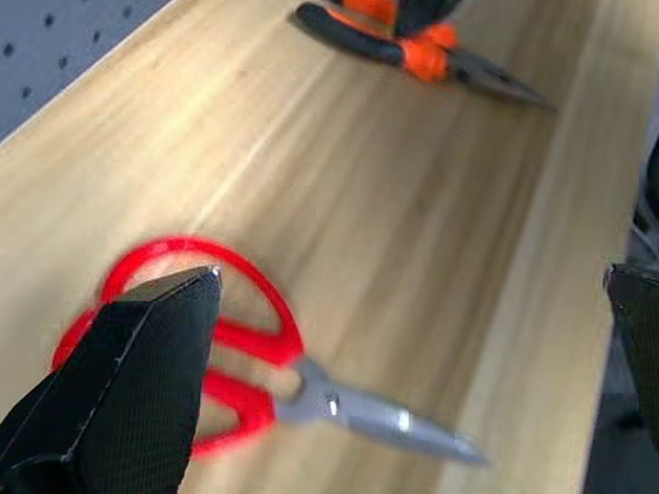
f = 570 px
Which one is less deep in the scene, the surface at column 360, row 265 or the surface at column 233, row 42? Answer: the surface at column 360, row 265
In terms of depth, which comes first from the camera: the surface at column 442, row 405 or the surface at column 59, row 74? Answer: the surface at column 442, row 405
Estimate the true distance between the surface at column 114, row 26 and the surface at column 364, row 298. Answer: 19.5 cm
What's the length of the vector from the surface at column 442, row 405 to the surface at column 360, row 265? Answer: 7.0 cm
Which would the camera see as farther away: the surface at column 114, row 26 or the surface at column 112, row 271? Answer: the surface at column 114, row 26
